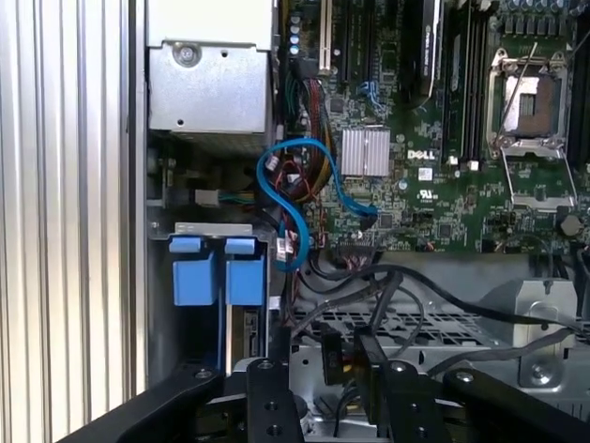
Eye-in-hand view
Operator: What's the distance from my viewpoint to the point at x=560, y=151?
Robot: 0.346 metres
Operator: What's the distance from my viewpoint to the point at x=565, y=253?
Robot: 0.361 metres
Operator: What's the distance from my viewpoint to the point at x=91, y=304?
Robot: 0.366 metres
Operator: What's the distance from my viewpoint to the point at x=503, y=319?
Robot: 0.287 metres
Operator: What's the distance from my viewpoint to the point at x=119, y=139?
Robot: 0.363 metres
